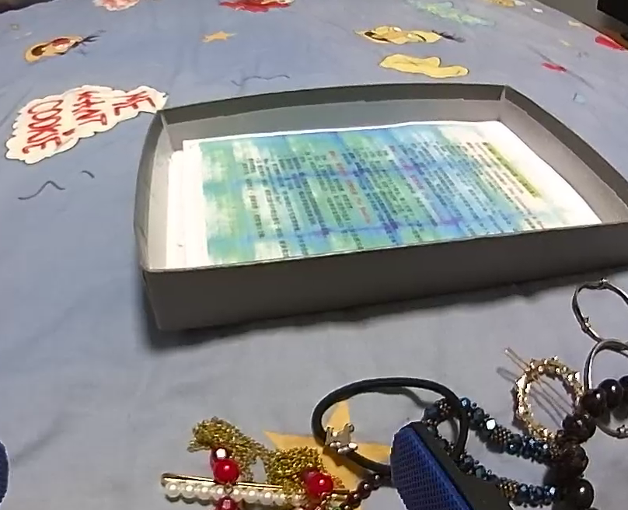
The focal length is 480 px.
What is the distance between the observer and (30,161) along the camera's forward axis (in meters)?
0.327

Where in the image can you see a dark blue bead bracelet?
(497, 441)

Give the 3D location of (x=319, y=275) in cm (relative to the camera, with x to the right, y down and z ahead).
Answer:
(0.2, 0.9, 20.2)

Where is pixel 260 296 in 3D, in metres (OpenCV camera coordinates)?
(-0.023, 0.018, 0.203)

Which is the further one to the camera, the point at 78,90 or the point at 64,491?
the point at 78,90

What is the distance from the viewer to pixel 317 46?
0.546 metres

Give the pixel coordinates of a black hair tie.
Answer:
(380,406)

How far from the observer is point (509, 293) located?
233 millimetres

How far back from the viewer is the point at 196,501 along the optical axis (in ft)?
0.493

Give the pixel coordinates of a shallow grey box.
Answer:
(395, 274)

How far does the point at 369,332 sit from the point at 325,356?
2.4 cm

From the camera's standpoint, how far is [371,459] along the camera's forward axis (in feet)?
0.552

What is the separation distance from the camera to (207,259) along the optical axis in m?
0.244

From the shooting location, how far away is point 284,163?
0.326 metres

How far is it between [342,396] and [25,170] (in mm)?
293

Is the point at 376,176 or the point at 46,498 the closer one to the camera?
the point at 46,498

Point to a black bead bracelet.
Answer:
(625, 472)

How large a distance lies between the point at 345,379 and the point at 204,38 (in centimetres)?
53.0

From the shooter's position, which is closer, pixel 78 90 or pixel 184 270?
pixel 184 270

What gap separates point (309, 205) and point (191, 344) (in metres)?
0.120

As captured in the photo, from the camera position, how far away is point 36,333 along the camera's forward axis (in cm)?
20.5
